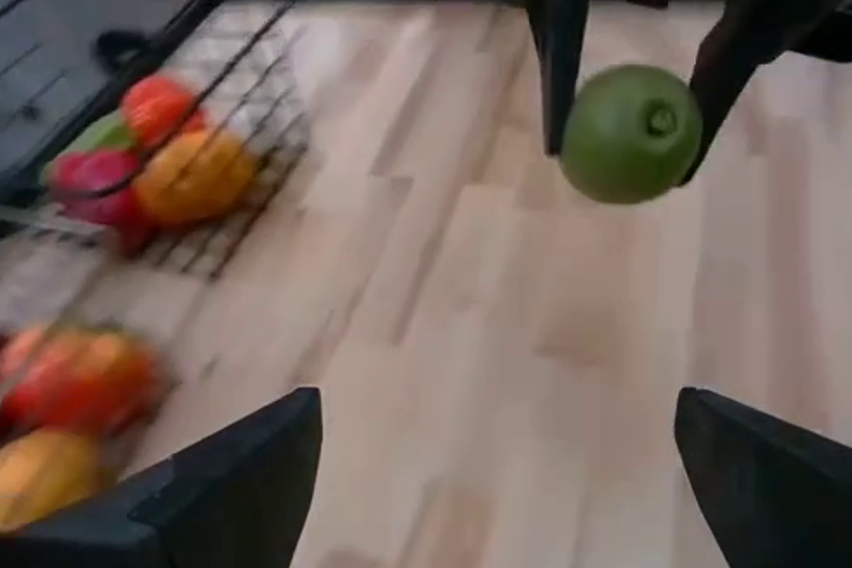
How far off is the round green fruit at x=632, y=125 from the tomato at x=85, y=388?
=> About 32.0 cm.
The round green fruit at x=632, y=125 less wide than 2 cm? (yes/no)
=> No.
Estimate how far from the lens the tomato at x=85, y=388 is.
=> About 32.1 cm.
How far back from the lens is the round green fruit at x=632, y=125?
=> About 17.6 cm.
